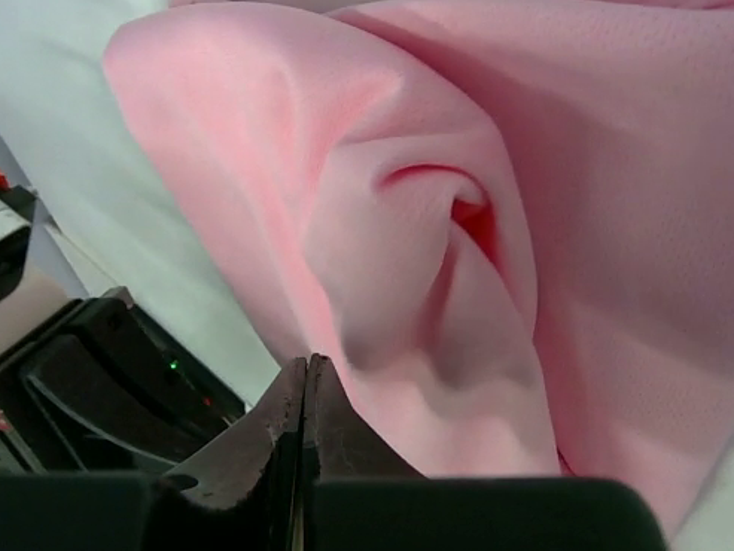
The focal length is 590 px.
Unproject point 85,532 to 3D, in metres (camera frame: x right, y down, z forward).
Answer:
(-0.015, 0.014, 0.031)

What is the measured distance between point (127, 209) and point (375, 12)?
1.051 feet

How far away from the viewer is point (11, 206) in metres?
0.201

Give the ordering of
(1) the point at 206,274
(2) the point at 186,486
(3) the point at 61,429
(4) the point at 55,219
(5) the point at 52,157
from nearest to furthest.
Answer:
1. (2) the point at 186,486
2. (3) the point at 61,429
3. (1) the point at 206,274
4. (5) the point at 52,157
5. (4) the point at 55,219

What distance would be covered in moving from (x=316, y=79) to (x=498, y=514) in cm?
10.8

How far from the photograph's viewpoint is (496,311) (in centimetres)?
12.5

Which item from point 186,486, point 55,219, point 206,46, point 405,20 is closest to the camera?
point 186,486

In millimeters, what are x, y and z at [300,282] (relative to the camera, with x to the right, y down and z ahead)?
(-21, 2, 183)

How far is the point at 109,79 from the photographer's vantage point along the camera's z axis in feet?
0.611

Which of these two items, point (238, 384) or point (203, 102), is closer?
point (203, 102)

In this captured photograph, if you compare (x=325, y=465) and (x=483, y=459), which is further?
(x=483, y=459)

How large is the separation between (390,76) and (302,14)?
0.032m

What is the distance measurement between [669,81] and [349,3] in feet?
0.254

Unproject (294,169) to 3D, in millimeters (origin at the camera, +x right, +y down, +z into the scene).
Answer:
(-18, -26, 145)

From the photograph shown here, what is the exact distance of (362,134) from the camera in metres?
0.114

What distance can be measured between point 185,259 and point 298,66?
0.274 m

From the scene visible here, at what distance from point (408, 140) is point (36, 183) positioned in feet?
1.974

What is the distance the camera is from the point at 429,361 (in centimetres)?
13.4

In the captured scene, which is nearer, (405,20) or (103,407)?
(405,20)

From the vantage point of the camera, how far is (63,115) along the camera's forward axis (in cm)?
37.6

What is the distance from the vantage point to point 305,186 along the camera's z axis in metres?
0.144

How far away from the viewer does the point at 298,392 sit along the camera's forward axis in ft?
0.373

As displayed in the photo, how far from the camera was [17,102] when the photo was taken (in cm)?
44.3
